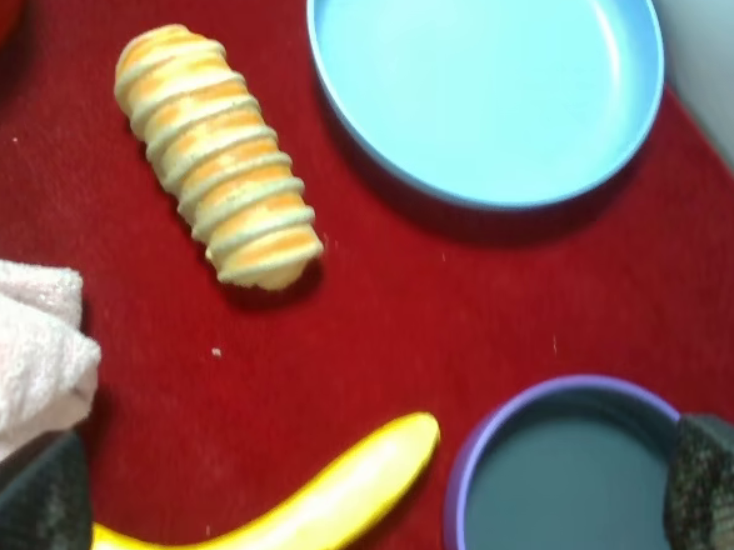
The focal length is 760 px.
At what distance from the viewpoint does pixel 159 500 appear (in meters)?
0.369

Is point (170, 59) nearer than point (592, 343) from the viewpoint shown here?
Yes

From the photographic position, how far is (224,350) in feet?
1.286

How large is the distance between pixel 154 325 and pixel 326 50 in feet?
0.583

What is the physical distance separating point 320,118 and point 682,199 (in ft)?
0.733

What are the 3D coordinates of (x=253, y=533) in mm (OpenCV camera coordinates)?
(-51, 116, 343)

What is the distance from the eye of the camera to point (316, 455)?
388 mm

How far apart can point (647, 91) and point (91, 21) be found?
317 millimetres

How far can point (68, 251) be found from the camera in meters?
0.389

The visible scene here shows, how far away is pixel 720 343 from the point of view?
1.472 ft

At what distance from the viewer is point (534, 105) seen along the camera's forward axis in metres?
0.457

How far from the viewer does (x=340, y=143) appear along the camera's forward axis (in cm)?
43.2

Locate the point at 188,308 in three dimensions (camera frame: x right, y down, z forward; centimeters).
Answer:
(-9.3, 1.7, 39.4)

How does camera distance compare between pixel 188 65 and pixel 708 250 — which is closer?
pixel 188 65

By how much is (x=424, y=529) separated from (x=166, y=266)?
190 mm

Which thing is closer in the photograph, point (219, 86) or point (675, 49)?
point (219, 86)

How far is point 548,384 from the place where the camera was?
1.254 ft

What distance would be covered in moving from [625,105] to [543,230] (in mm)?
91

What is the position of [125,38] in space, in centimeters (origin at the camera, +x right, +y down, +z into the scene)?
(-13.3, -13.1, 42.4)

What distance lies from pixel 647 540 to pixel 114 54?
0.388 metres

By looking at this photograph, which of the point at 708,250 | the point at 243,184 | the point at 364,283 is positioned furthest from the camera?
the point at 708,250

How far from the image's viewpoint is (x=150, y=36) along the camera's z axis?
390mm

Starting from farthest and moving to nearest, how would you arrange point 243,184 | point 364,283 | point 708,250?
point 708,250 > point 364,283 > point 243,184
